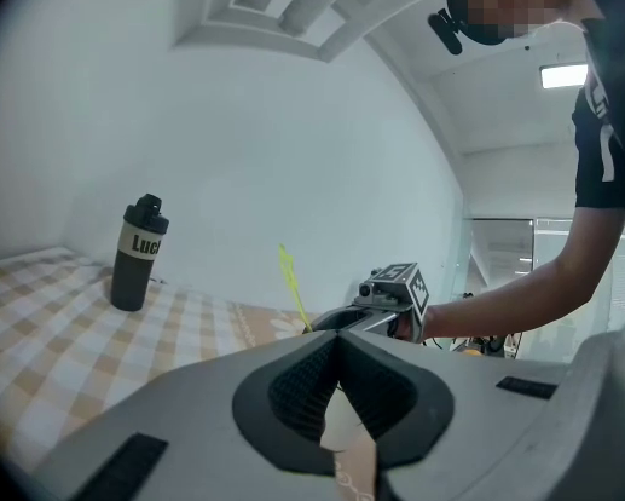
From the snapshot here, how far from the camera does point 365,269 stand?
35.46 inches

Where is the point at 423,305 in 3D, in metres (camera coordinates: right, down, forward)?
(0.161, 0.085, 0.235)

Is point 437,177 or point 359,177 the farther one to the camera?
point 437,177

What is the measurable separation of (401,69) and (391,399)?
2.313 metres

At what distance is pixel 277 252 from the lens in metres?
0.644

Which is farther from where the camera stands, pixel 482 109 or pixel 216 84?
pixel 482 109

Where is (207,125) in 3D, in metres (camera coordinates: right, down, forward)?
(-0.338, -0.374, 0.463)

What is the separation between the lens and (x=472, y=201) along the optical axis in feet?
6.761

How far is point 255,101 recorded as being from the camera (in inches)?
20.44

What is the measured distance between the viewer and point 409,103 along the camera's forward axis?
3.379 feet

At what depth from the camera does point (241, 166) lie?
54.0 centimetres

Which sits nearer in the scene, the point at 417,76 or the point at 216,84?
the point at 216,84

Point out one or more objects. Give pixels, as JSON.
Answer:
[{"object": "stick", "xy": [289, 278]}]

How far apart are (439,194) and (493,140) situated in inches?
72.83

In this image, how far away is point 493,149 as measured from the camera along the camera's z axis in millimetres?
1733

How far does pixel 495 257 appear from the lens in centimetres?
305.8

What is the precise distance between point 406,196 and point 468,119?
212.7 centimetres

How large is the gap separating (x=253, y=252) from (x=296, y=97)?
0.622m
